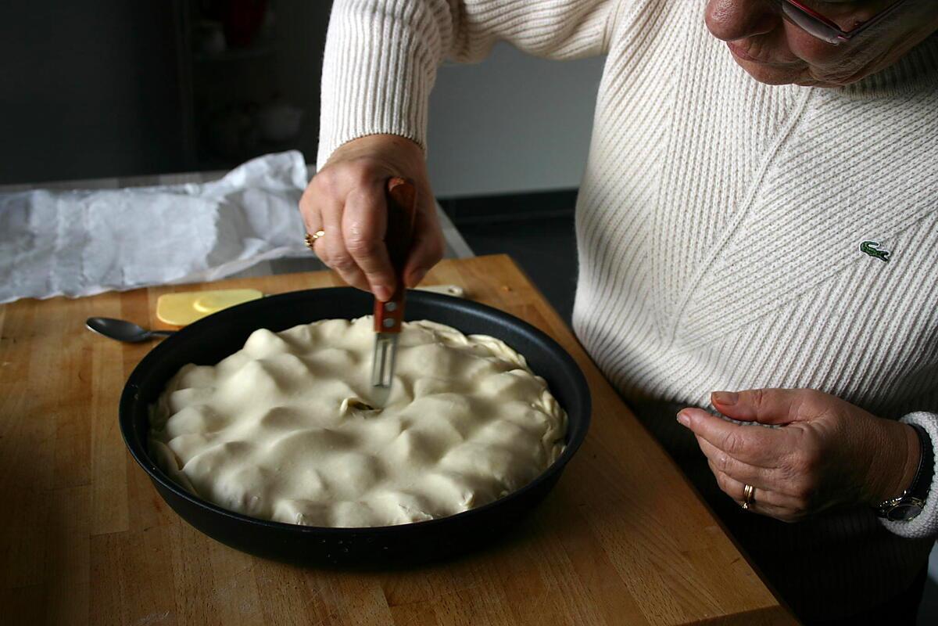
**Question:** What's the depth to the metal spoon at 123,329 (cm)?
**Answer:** 101.6 cm

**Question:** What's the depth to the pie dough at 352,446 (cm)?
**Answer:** 84.3 cm

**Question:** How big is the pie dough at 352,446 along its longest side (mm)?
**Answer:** 265 mm

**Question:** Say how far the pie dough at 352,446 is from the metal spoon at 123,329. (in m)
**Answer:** 0.265 m

